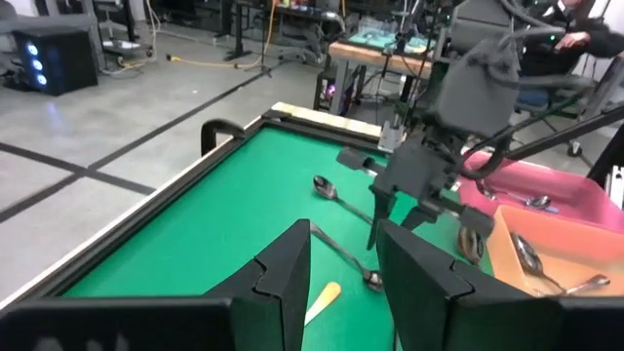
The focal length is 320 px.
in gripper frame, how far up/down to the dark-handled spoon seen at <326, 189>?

down: 15.4 cm

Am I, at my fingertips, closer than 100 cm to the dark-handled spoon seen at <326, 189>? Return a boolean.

true

